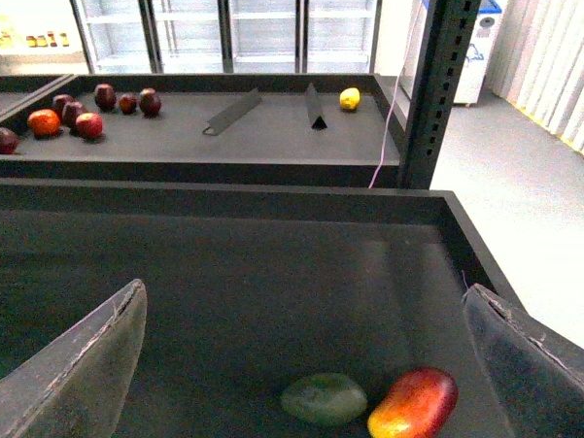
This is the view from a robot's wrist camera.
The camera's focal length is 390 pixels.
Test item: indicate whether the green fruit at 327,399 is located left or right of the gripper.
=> Right, as far as I can tell.
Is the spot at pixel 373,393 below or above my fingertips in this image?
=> In the image, the spot at pixel 373,393 is below the fingertips.
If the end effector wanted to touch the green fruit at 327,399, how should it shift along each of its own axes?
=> You'd move 5.6 cm to the right, 35.5 cm down and 20.7 cm forward.
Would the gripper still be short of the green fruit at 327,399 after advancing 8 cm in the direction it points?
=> Yes
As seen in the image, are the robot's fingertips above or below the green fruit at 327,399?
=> The robot's fingertips appear above the green fruit at 327,399 in the image.
